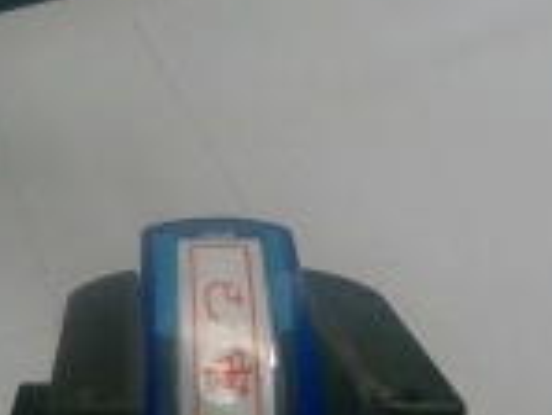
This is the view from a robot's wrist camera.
Q: Depth reading at the point at (x=301, y=12)? In centimeters, please. Reply in plain English.
A: 47.1 cm.
Q: How far is the point at (x=424, y=227) from where the picture was taken? In centimeters, please. Reply in plain English.
A: Somewhere near 34.8 cm.
Q: How far off is the point at (x=79, y=242) from the point at (x=431, y=346)? In centimeters, please. Reply in plain English.
A: 15.1 cm or so.
Q: Tell me how far into the scene the point at (x=79, y=242) sits, measured from the camera. In centimeters, please. Reply in plain English.
A: 34.3 cm, roughly.
Q: What distance separates the point at (x=301, y=12) from the point at (x=368, y=172)? In centimeters, please. Reply in plain English.
A: It comes to 13.7 cm.
